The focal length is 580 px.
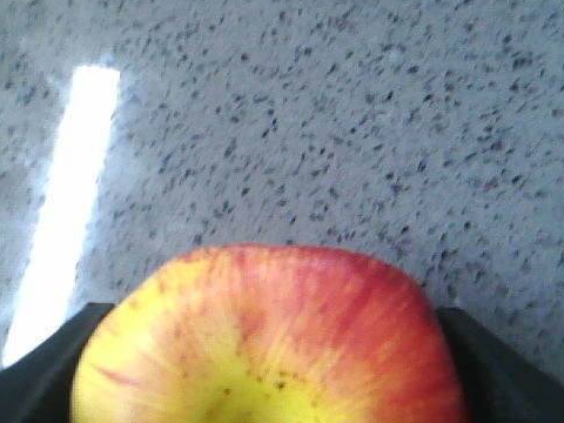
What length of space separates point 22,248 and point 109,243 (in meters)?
0.025

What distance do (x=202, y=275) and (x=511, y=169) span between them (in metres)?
0.092

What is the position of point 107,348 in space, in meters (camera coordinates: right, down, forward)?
(-0.029, 0.023, 0.098)

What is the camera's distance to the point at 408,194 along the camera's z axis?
154 millimetres

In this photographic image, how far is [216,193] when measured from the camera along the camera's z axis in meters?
0.160

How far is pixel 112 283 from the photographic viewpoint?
16.0 cm

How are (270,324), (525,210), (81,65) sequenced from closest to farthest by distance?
1. (270,324)
2. (525,210)
3. (81,65)

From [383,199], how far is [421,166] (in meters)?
0.013

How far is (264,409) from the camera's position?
0.305 ft

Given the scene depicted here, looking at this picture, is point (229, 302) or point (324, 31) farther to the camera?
point (324, 31)

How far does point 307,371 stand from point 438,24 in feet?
0.357

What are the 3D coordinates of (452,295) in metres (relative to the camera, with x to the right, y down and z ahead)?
(0.044, 0.022, 0.149)

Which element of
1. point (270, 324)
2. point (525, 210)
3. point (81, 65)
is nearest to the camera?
point (270, 324)

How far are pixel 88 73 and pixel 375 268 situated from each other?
0.114 m

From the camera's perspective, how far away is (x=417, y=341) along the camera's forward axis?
0.093 metres

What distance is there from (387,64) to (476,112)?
0.027m

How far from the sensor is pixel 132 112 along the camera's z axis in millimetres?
166

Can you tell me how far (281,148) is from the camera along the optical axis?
0.159 meters

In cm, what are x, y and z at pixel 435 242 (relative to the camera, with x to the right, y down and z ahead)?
(4.0, 0.8, 15.1)

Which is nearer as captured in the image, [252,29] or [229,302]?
[229,302]

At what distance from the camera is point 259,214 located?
0.158 m

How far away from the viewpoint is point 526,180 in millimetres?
151
